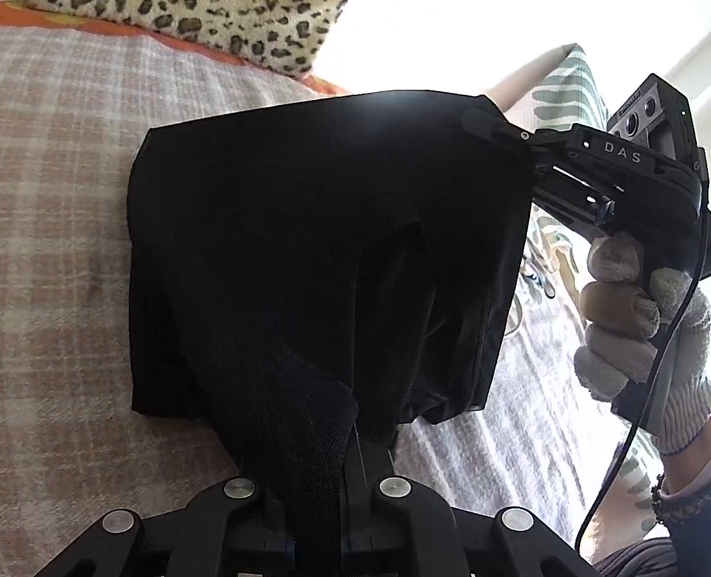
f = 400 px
Which of the spot at 61,323 and the spot at 462,67 is at the front, depth-wise?
Answer: the spot at 61,323
Which is further off, the spot at 543,387 or the spot at 130,503?
Answer: the spot at 543,387
Is the distance from the camera to the spot at 566,118 smaller than the distance from the camera to the spot at 94,12? (Y/N)
Answer: N
What's the depth of the spot at 638,183 in this frame? Report lengths in centimetres. No need to be exact.
Answer: 16 cm
how far is it the spot at 543,387 to the spot at 94,12
Report lengths in centimetres. No need to be exact.
Answer: 62 cm
